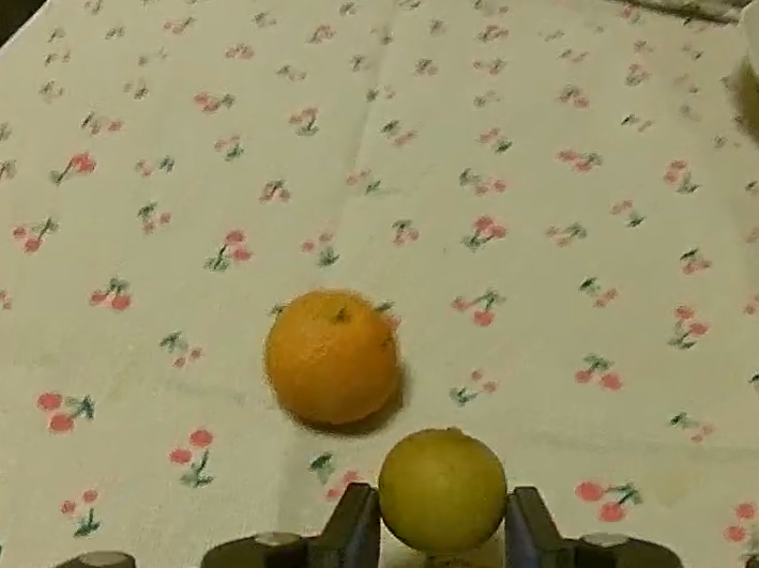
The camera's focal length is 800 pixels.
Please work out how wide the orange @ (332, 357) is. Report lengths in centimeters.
3.5 cm
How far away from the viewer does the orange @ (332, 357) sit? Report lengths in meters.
0.199 m
